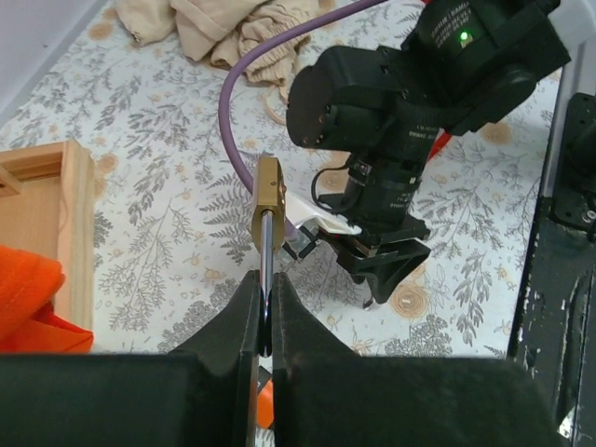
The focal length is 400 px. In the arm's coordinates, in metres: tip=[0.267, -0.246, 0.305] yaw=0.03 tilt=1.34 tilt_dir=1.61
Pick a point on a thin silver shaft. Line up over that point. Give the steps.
Thin silver shaft: at (267, 227)
Where the gripper would land: (268, 278)
Error right in the picture ≈ 0.000 m
Error up in the picture ≈ 0.014 m
Picture right, in the arm's axes = (cos(yaw), sin(yaw)) = (cos(0.03), sin(0.03)) = (1.000, 0.030)
Picture up, in the arm's axes = (-sin(yaw), cos(yaw)) = (-0.030, 1.000)
Move = error right × picture right + error up × picture up = 0.000 × (1.000, 0.030) + 0.014 × (-0.030, 1.000) = (0.000, 0.014) m
Goal = tip + move = (0.267, -0.246) + (0.000, 0.014) = (0.267, -0.232) m
Distance to move = √(0.000² + 0.014²) = 0.014 m
Lined up to begin with (within 0.02 m)? 0.014 < 0.02, so yes
